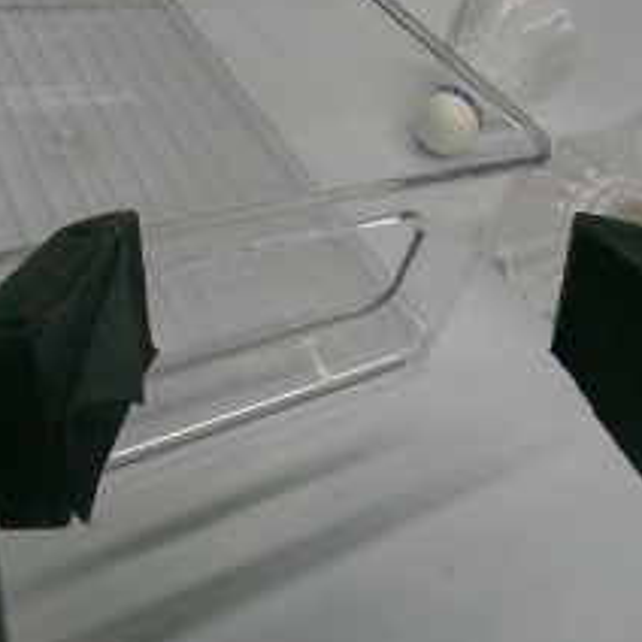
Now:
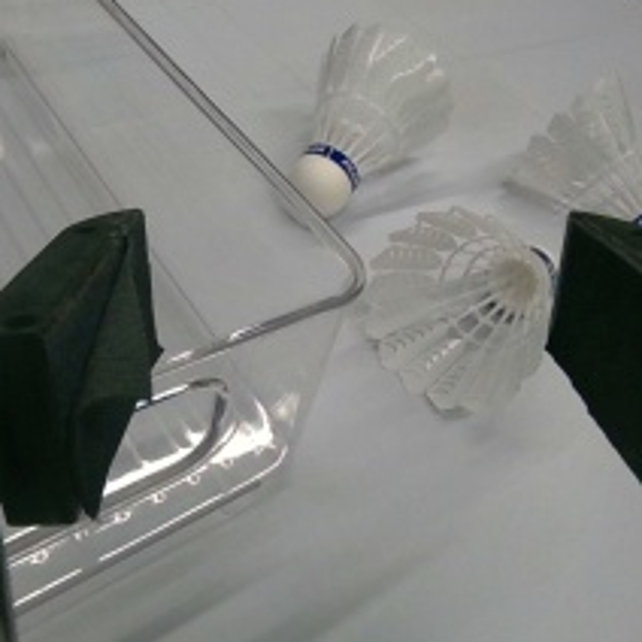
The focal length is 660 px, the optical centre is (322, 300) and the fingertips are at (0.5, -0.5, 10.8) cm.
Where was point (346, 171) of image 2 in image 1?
[475, 111]
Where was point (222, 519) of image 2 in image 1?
[366, 391]
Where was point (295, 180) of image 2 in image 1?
[426, 114]
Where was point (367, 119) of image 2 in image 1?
[500, 62]
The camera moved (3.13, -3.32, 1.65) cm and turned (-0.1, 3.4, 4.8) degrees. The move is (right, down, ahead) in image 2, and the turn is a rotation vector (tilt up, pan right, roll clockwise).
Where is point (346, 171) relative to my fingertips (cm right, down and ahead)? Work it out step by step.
In image 1: (475, 111)
Lens distortion: small
Without the rotation = (475, 111) rotated by (0.1, -3.4, -4.8) degrees = (418, 101)
Shift in x = 418 - 346 = 72 px
Pixels from centre = 418 - 322 = 96 px
Depth = (focal length * move right - pixels from centre * move ahead) / shift = (660 * 3.13 - 96 * 1.65) / 72 = (2065.8 - 158.4) / 72 = 1907.4 / 72 = 26.5 cm
Right of the camera = (x - centre x) * depth / focal length = (346 - 322) * 26.5 / 660 = 1.0 cm
Down from the camera = (y - centre y) * depth / focal length = (171 - 300) * 26.5 / 660 = -5.2 cm
From the fingertips = (right, down, depth) - fingertips = (1.0, -5.2, 26.5) - (0.5, -0.5, 10.8) = (0.5, -4.7, 15.7) cm
Between the fingers? no
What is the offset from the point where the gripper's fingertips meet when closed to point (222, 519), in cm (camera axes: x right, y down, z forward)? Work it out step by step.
In image 1: (366, 391)
Lens distortion: small
Without the rotation = (366, 391) rotated by (0.1, -3.4, -4.8) degrees = (334, 387)
Shift in y = 387 - 519 = -132 px
Pixels from centre = 387 - 300 = 87 px
Depth = (focal length * move down - pixels from centre * move ahead) / shift = (660 * (-3.32) - 87 * 1.65) / (-132) = (-2191.2 - 143.55) / (-132) = -2334.75 / (-132) = 17.7 cm
Right of the camera = (x - centre x) * depth / focal length = (222 - 322) * 17.7 / 660 = -2.7 cm
Down from the camera = (y - centre y) * depth / focal length = (519 - 300) * 17.7 / 660 = 5.9 cm
From the fingertips = (right, down, depth) - fingertips = (-2.7, 5.9, 17.7) - (0.5, -0.5, 10.8) = (-3.2, 6.4, 6.9) cm
Between the fingers? no
